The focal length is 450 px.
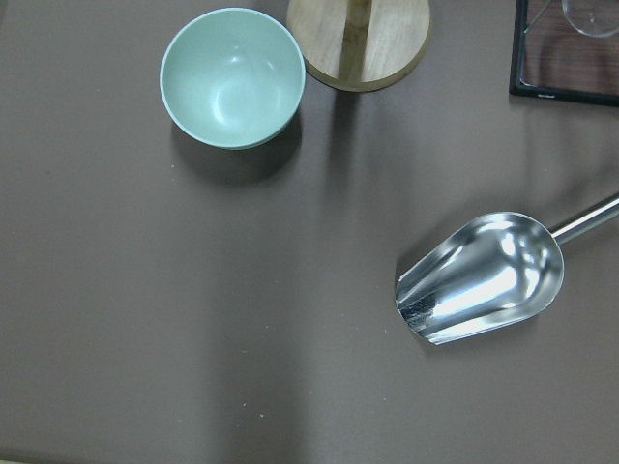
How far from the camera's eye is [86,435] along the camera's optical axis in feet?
1.408

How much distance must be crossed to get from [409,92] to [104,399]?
0.429 meters

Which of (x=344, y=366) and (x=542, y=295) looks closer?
(x=542, y=295)

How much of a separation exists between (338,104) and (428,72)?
98 millimetres

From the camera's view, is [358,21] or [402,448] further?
[358,21]

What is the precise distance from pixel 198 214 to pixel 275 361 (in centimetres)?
16.4

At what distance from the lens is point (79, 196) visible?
1.504ft

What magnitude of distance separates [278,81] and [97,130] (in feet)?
0.644

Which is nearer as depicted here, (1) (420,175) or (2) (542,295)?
(2) (542,295)

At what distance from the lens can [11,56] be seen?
18.94 inches

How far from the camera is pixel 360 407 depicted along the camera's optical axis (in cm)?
42.1

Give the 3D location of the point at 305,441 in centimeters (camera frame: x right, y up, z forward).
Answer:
(-0.5, -19.8, 42.0)

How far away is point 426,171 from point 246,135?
18.3 cm

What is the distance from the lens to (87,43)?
1.571 feet

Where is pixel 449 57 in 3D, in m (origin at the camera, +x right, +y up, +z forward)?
(0.142, 0.178, 0.460)

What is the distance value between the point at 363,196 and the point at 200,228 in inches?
6.53

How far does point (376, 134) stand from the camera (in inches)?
17.84

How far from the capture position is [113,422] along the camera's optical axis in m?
0.430

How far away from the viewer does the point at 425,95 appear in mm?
456

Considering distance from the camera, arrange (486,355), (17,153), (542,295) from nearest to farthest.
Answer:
(542,295) < (486,355) < (17,153)

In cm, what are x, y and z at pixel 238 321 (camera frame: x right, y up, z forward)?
(-7.0, -8.9, 43.6)

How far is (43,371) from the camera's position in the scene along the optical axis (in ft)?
1.439

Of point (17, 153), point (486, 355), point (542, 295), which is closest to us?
point (542, 295)
